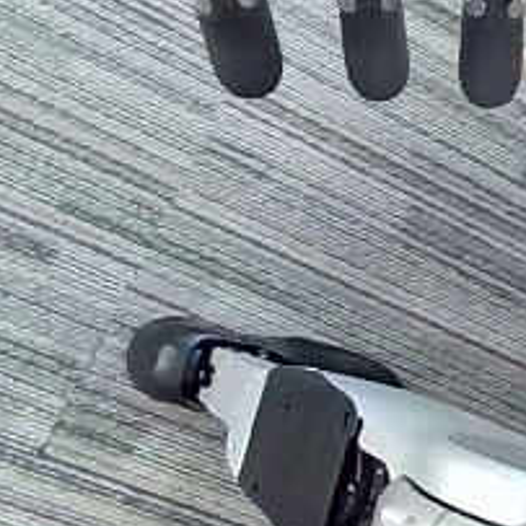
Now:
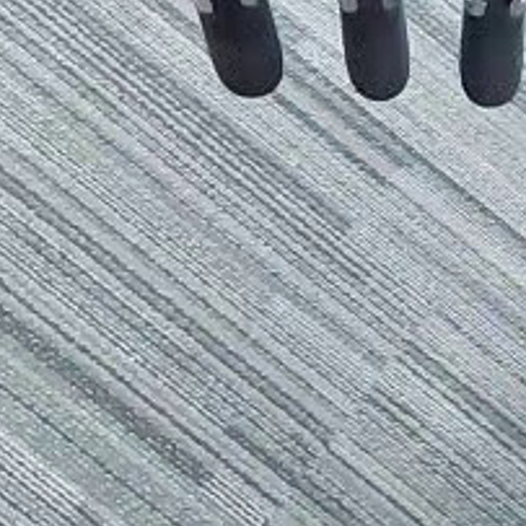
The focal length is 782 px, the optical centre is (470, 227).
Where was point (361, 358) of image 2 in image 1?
[187, 110]
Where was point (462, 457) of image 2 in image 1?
[317, 188]
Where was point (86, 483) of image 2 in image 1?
out of view
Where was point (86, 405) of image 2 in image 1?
out of view
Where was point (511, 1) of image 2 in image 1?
on the gripper
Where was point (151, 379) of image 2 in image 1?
out of view
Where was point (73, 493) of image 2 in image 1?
out of view
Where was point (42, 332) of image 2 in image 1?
out of view
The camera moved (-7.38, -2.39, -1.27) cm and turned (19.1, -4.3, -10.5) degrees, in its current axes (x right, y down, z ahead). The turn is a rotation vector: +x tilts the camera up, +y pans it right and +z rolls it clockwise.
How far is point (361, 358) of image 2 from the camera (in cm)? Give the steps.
Same point in image 1: (187, 110)
Lens distortion: small
Corrected for the turn = (187, 110) rotated by (-19.1, 4.3, 10.5) degrees = (254, 328)
Shift in x = 254 - 361 = -107 px
Pixels from centre = 254 - 470 = -216 px
Depth = (focal length · move right - pixels from centre · move ahead) / shift = (782 · (-7.38) - (-216) · (-1.27)) / (-107) = (-5771.16 - 274.32) / (-107) = -6045.48 / (-107) = 56.5 cm
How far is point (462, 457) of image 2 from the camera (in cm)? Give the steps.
Same point in image 1: (317, 188)
Lens distortion: small
Corrected for the turn = (317, 188) rotated by (-19.1, 4.3, 10.5) degrees = (359, 429)
Shift in x = 359 - 462 = -103 px
Pixels from centre = 359 - 470 = -111 px
Depth = (focal length · move right - pixels from centre · move ahead) / shift = (782 · (-7.38) - (-111) · (-1.27)) / (-103) = (-5771.16 - 140.97) / (-103) = -5912.13 / (-103) = 57.4 cm
